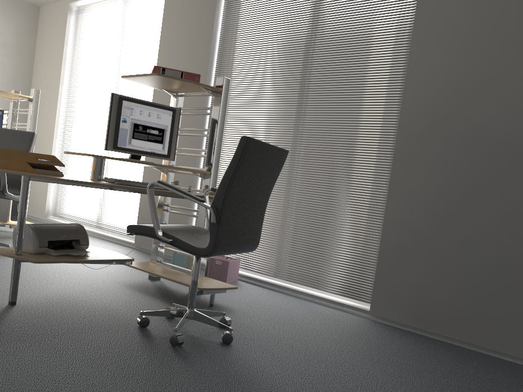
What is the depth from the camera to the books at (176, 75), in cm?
353.4
